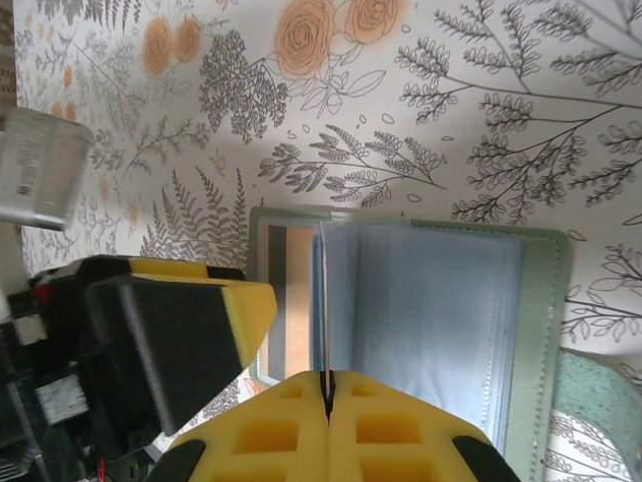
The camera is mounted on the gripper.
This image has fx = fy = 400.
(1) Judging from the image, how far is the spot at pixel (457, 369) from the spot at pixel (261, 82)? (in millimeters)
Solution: 177 millimeters
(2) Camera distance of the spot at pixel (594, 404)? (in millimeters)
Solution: Roughly 131 millimeters from the viewpoint.
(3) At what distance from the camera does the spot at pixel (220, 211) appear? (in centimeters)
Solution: 25.4 centimeters from the camera.
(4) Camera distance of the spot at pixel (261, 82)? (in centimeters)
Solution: Somewhere near 22.1 centimeters.
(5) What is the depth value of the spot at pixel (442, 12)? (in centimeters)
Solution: The spot at pixel (442, 12) sits about 15.5 centimeters away.
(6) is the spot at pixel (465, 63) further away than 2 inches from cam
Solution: yes
